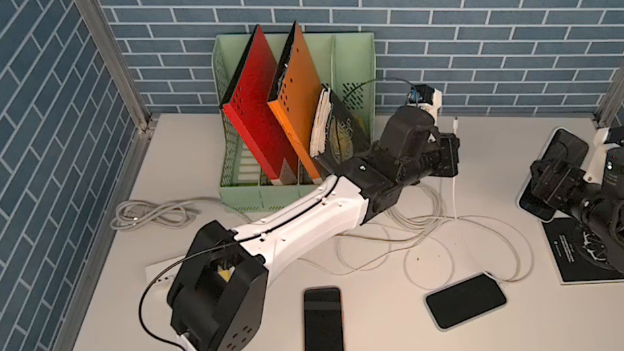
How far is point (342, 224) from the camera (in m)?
0.613
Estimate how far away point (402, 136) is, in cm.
64.8
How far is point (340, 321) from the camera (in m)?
0.886
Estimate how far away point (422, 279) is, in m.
0.960
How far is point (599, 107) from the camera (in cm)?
126.2
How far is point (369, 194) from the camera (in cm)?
62.8
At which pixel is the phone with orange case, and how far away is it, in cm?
(322, 306), 90.3 cm
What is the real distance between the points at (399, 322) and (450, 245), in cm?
20.3
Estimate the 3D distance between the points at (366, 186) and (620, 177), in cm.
31.0
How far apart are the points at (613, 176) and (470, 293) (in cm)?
42.1
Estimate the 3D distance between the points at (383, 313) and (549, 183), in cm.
39.3
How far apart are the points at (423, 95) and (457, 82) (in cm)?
46.1
